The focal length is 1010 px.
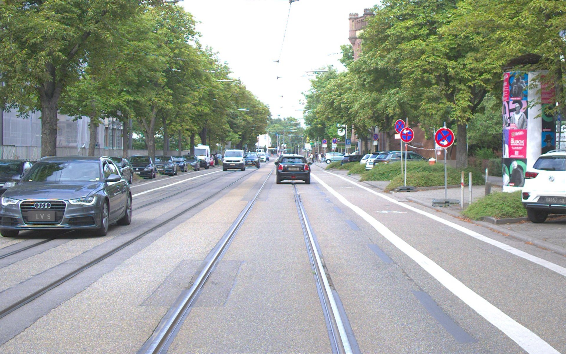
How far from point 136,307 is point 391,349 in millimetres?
3007

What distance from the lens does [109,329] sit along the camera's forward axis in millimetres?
8589

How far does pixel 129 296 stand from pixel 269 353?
129 inches

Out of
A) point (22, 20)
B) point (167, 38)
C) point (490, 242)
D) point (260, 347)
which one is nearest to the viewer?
point (260, 347)

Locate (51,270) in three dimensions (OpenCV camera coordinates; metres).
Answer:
(-2.92, 1.23, 12.85)

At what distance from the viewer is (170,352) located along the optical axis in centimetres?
774

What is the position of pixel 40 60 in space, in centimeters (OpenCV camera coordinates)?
(-786, -366, 3304)

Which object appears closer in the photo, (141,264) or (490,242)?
(141,264)

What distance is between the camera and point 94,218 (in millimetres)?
17962

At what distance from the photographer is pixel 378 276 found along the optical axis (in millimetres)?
12616

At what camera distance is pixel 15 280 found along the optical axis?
1195 cm

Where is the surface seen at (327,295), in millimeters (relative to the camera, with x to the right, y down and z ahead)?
(501, 1301, 10849)

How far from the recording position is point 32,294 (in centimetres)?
1076

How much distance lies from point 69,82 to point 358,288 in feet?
92.4

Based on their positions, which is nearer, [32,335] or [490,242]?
[32,335]

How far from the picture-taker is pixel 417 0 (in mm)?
44208

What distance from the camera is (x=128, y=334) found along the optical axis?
8.54 meters

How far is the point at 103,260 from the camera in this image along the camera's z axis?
14168 mm

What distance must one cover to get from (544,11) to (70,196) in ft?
44.2

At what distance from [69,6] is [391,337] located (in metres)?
28.7

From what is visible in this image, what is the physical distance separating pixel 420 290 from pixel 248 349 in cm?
404

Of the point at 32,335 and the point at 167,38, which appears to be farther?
the point at 167,38

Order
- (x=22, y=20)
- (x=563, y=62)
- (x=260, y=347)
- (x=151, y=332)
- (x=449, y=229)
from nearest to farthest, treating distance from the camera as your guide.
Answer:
1. (x=260, y=347)
2. (x=151, y=332)
3. (x=449, y=229)
4. (x=563, y=62)
5. (x=22, y=20)
